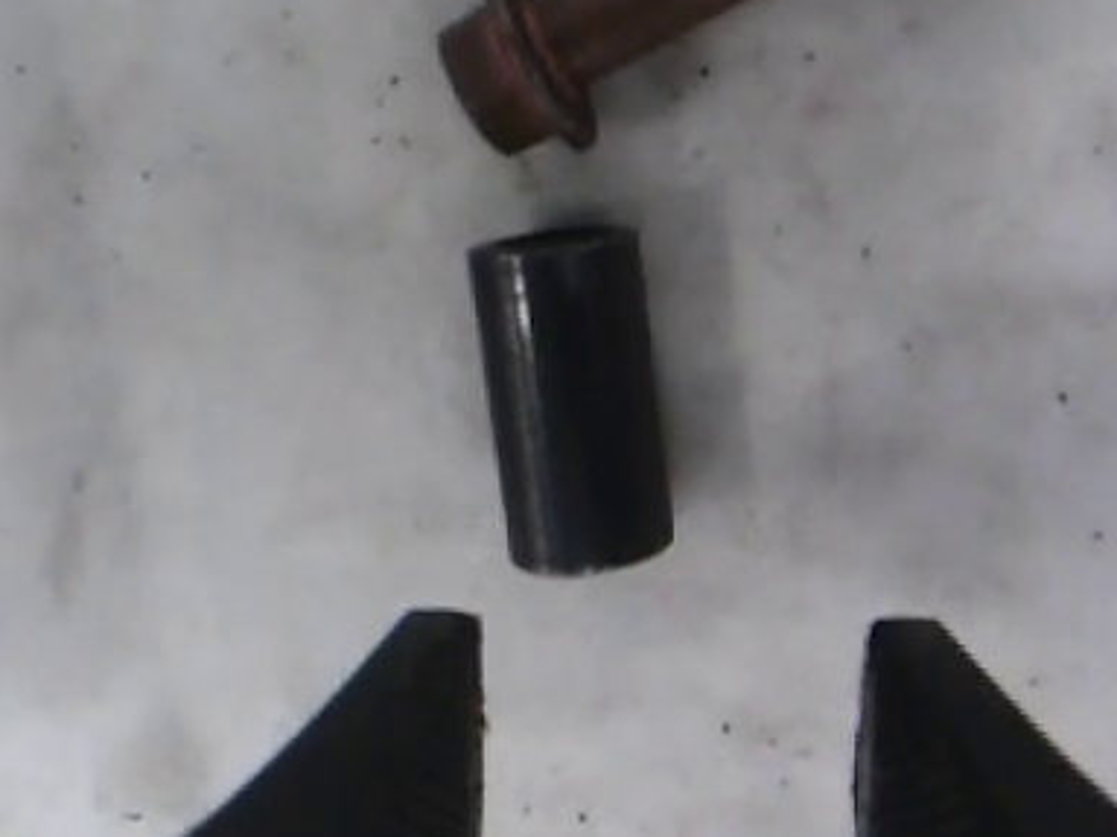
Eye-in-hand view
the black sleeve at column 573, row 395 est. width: 1.7 centimeters
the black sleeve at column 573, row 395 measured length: 3.4 centimeters
